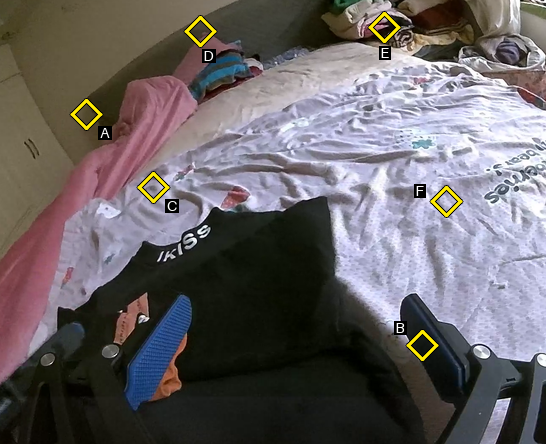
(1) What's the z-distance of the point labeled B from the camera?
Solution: 0.078 metres
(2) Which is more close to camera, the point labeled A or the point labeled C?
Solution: The point labeled C
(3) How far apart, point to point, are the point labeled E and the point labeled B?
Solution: 1.655 metres
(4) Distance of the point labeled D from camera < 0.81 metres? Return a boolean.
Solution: False
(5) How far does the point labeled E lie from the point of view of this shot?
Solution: 1.087 metres
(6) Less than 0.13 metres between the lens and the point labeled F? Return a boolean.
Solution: False
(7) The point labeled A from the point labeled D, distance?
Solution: 1.363 metres
